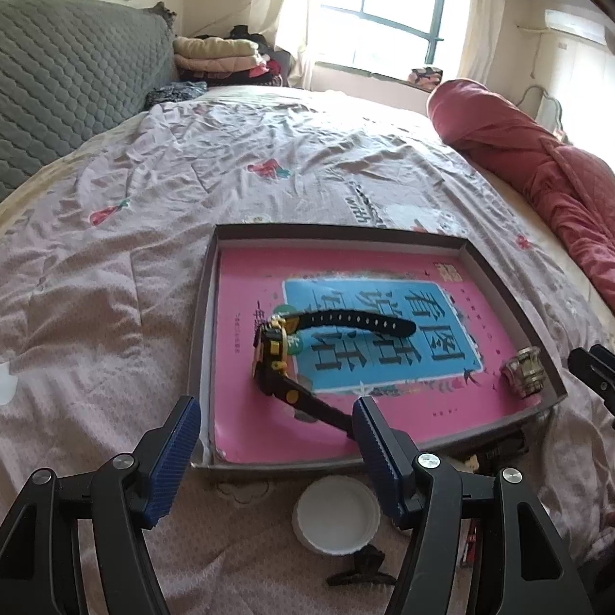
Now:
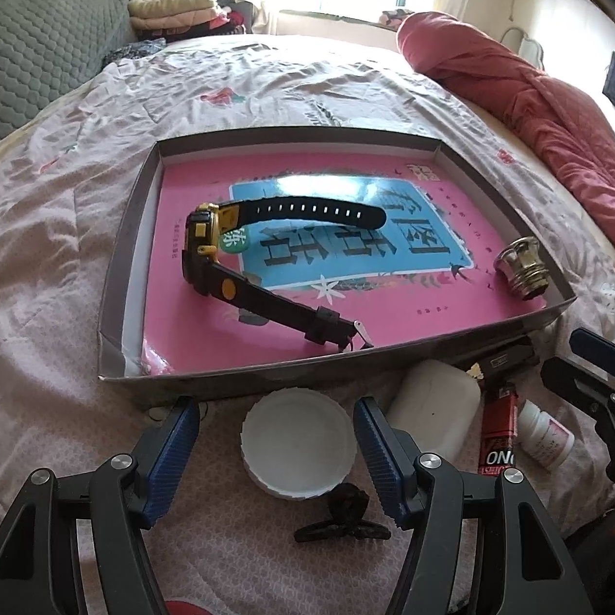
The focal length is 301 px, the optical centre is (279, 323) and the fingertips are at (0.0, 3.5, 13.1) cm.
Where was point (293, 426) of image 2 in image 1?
[334, 504]
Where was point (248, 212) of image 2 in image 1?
[305, 321]
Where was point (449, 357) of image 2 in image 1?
[453, 449]
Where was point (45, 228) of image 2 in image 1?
[107, 295]
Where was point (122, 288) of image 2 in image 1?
[197, 381]
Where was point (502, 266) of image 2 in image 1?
[506, 372]
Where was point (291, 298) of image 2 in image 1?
[337, 403]
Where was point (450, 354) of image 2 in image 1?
[454, 447]
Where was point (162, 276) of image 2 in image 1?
[227, 369]
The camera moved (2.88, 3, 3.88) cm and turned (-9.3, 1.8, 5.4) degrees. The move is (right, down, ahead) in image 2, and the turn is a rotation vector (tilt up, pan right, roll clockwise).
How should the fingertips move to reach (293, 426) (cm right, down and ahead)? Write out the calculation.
Match in image 1: (334, 504)
Lens distortion: too large to triangulate
Depth by eye ≈ 12.2 cm
Right of the camera = (x − centre x) × depth ÷ focal length = (293 − 279) × 12.2 ÷ 301 = 0.6 cm
Down from the camera = (y − centre y) × depth ÷ focal length = (426 − 323) × 12.2 ÷ 301 = 4.2 cm
From the fingertips = (right, down, depth) − fingertips = (0.6, 4.2, 12.2) − (0.0, 3.5, 13.1) = (0.6, 0.7, -0.9) cm
Is that point where the fingertips would close? yes
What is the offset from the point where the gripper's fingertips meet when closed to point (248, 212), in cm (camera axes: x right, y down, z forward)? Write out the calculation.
Match in image 1: (305, 321)
Lens distortion: too large to triangulate
Depth by eye ≈ 17.3 cm
Right of the camera ≈ -1.8 cm
Down from the camera ≈ -6.8 cm
From the fingertips = (right, down, depth) − fingertips = (-1.8, -6.8, 17.3) − (0.0, 3.5, 13.1) = (-1.8, -10.3, 4.2) cm
Is that point where the fingertips would close? no
